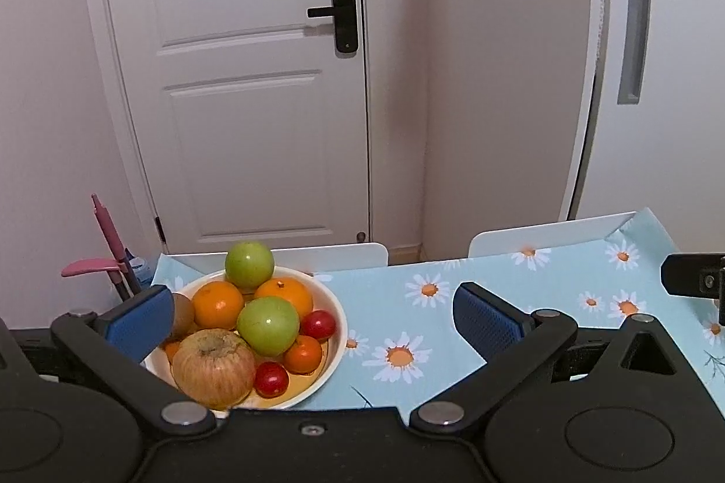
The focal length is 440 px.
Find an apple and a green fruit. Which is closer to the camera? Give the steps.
Apple: at (268, 323), depth ≈ 36.8 cm
Green fruit: at (249, 263), depth ≈ 44.7 cm
Depths: 36.8 < 44.7
Closer to the camera: apple
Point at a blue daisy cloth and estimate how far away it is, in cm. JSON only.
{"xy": [404, 352], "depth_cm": 41.5}
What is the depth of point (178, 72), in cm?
128.8
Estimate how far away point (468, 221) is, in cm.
106.3
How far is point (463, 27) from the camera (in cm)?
93.4
